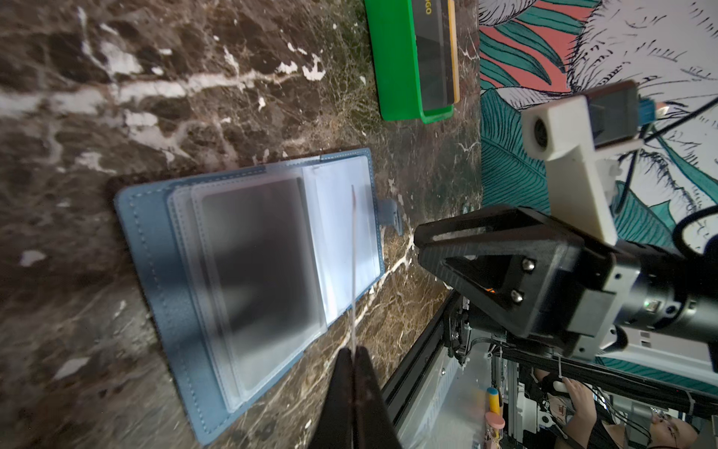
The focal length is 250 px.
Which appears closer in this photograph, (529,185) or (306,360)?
(306,360)

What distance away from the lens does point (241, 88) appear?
122 millimetres

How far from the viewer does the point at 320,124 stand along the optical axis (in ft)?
0.542

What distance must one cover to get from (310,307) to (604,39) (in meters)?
0.748

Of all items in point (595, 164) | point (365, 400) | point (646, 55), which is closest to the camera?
point (365, 400)

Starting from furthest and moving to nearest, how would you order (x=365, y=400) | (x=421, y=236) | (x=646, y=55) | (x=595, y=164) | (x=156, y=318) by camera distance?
1. (x=646, y=55)
2. (x=421, y=236)
3. (x=595, y=164)
4. (x=156, y=318)
5. (x=365, y=400)

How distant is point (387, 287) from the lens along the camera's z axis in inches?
9.43

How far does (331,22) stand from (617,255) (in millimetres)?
213

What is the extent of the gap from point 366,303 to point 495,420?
26.92 inches

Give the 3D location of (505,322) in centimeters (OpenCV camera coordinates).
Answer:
(10.0, 6.4, 16.2)

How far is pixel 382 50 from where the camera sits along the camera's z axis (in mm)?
202

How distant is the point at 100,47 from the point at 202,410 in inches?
5.16

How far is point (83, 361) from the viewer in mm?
80

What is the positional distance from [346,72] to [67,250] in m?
0.175

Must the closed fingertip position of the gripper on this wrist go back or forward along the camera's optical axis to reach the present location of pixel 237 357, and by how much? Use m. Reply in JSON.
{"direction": "forward", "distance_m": 0.018}

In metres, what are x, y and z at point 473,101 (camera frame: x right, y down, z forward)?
(0.255, -0.225, 0.523)

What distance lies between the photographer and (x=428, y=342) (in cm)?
32.7

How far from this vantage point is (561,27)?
0.541 meters

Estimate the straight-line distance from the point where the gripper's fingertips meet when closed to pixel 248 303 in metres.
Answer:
0.053

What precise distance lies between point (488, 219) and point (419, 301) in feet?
0.476

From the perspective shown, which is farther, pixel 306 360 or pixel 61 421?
pixel 306 360

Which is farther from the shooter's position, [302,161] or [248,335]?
[302,161]

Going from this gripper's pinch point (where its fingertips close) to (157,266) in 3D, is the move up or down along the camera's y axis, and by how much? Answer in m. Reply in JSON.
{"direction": "up", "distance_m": 0.034}

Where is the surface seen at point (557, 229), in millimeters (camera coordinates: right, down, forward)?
(128, 7, 156)

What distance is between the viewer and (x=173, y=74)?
0.325ft

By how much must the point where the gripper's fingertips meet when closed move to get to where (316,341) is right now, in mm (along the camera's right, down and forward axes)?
(-22, 25, 71)

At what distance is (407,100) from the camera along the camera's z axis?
0.200 m
